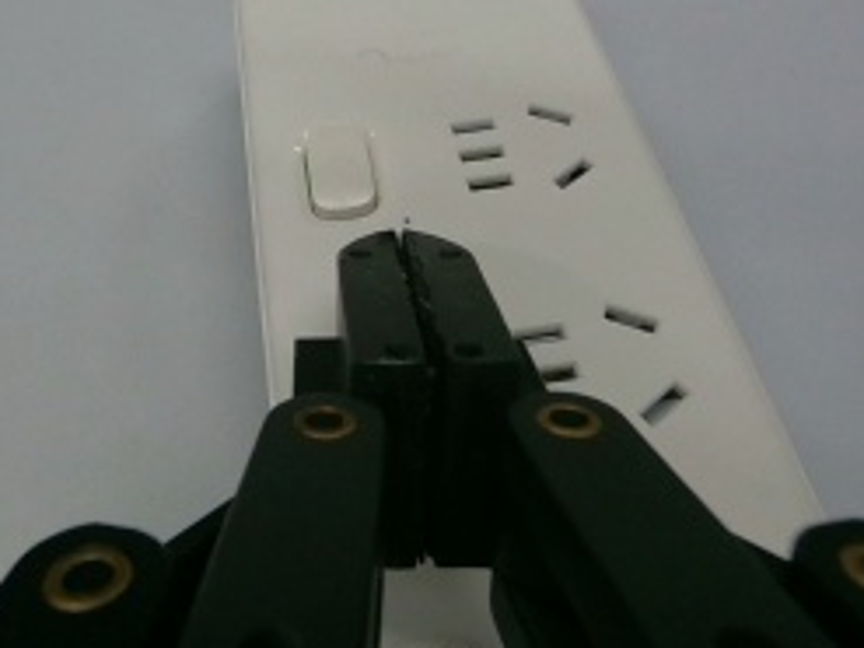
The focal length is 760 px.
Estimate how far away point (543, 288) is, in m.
0.118
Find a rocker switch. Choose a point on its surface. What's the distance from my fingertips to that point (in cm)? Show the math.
Where the fingertips would meet: pixel (390, 306), depth ≈ 11.2 cm
Rocker switch: pixel (341, 173), depth ≈ 13.0 cm
Ahead = object depth - fingertip depth = 13.0 - 11.2 = 1.8 cm
Right of the fingertips ≈ -0.7 cm
Down from the fingertips ≈ -2.1 cm
Straight-line distance = sqrt(ahead^2 + right^2 + down^2) = sqrt(1.8^2 + (-0.7)^2 + (-2.1)^2) = 2.9 cm
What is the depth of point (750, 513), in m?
0.098
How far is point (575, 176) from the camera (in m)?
0.131
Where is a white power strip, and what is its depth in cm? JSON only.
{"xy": [432, 159], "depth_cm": 13.3}
